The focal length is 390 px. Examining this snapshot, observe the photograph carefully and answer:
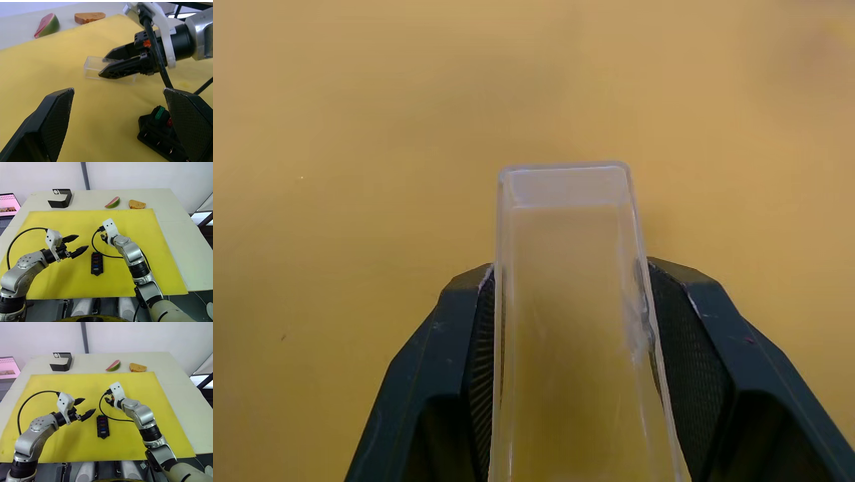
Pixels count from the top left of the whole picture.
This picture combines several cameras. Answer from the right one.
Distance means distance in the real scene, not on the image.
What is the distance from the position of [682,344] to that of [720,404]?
1.4 centimetres

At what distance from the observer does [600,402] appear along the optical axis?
0.088 meters

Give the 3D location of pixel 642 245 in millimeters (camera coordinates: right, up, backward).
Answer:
(30, -2, -107)

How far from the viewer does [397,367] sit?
6.2 cm

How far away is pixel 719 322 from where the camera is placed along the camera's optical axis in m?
0.065

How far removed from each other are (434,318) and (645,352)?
5.5 cm

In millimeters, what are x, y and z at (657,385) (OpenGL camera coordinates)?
(26, -31, -83)

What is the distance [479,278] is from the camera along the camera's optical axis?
0.262 feet

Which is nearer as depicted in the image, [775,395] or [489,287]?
[775,395]

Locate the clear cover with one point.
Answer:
(564,302)

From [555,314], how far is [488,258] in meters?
0.024

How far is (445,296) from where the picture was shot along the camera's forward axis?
7.3 cm

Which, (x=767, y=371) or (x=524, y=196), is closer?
(x=767, y=371)

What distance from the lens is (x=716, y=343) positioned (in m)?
0.062

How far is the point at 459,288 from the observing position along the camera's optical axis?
0.075 m

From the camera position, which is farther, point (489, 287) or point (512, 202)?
point (512, 202)

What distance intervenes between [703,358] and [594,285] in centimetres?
4.3

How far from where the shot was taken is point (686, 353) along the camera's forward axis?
70mm
